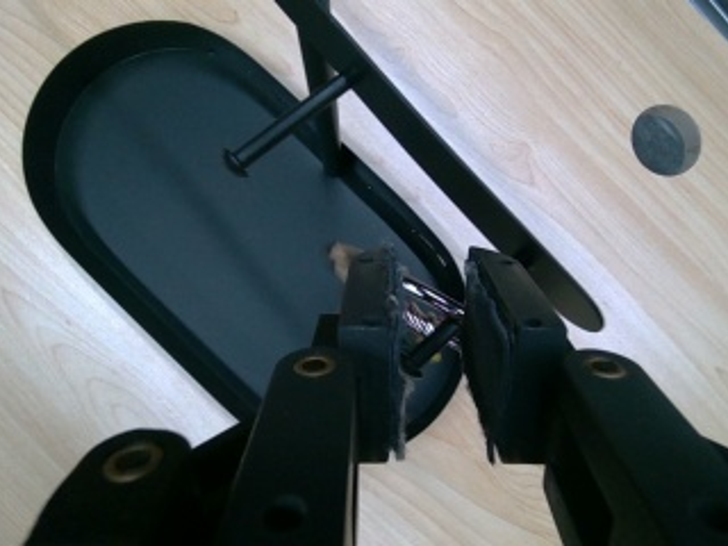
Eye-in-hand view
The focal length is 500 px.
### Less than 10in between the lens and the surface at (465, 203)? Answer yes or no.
Yes.

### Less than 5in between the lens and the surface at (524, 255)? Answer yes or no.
Yes.

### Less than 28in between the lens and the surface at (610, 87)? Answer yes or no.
Yes.

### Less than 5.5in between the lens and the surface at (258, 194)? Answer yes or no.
No.

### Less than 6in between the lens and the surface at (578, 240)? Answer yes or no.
No.

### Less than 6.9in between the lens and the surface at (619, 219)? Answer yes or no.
No.

